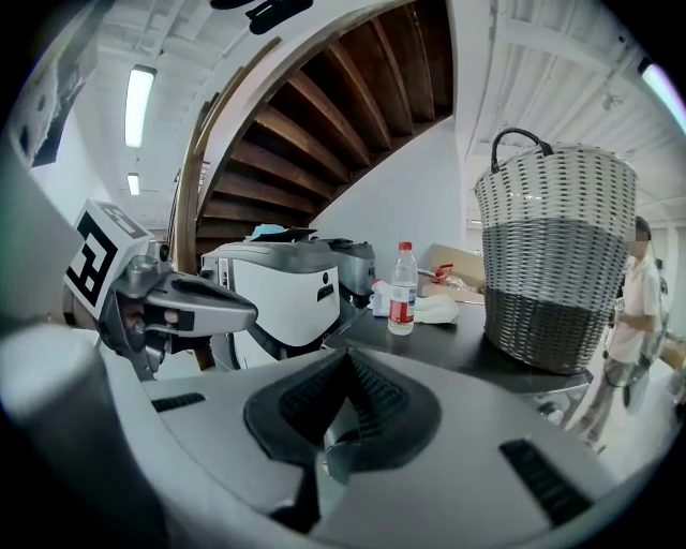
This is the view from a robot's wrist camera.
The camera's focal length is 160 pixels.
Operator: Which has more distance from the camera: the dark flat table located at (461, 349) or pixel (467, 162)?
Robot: pixel (467, 162)
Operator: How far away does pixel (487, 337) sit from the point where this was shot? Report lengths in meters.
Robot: 0.326 m
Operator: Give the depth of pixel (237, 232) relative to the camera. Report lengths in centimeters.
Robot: 147.3 cm
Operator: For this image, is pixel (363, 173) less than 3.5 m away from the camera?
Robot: yes
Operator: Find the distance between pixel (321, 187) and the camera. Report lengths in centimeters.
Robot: 161.2 cm
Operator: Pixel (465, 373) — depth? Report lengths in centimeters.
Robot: 22.1 cm
